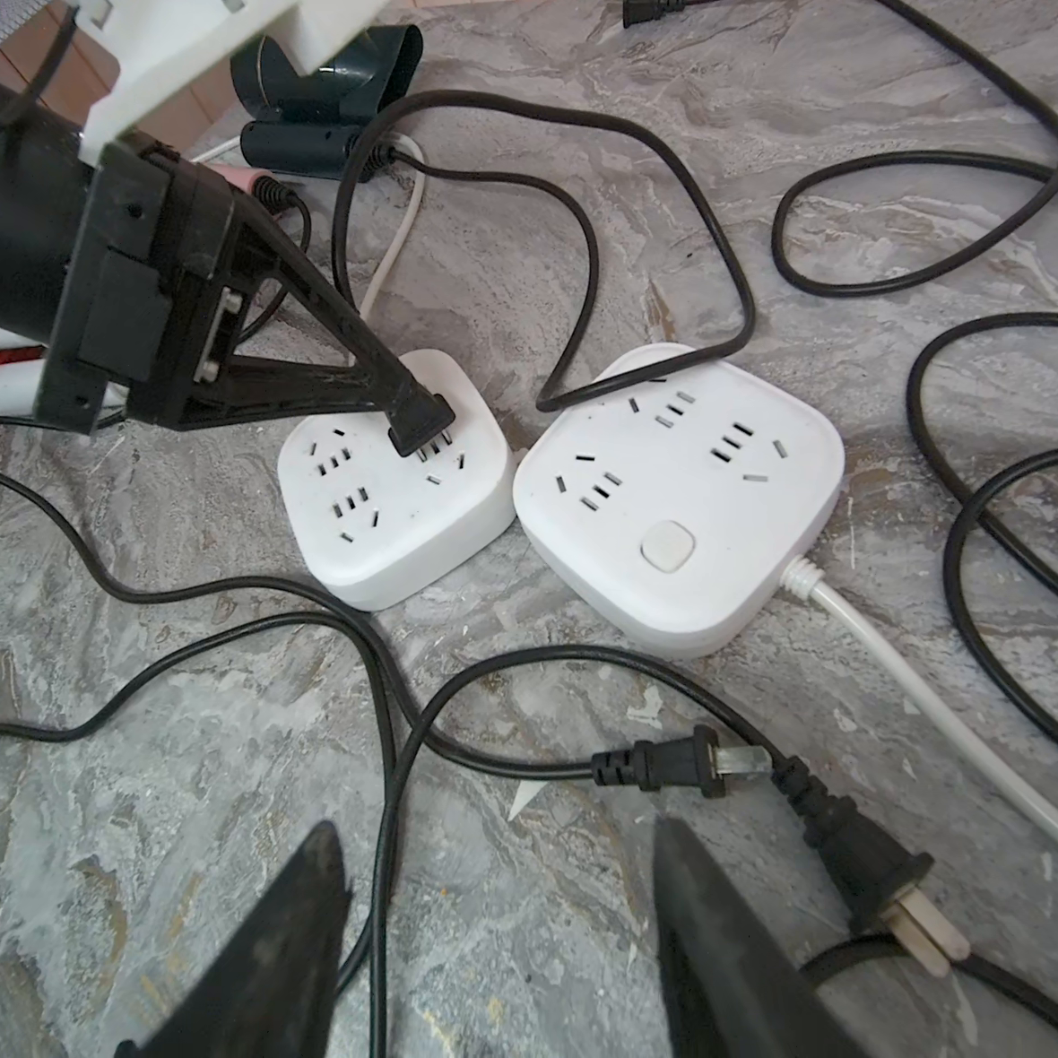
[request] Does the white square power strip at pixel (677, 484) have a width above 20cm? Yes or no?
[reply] no
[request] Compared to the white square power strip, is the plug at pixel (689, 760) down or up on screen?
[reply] down
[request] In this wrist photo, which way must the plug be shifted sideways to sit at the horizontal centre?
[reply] left
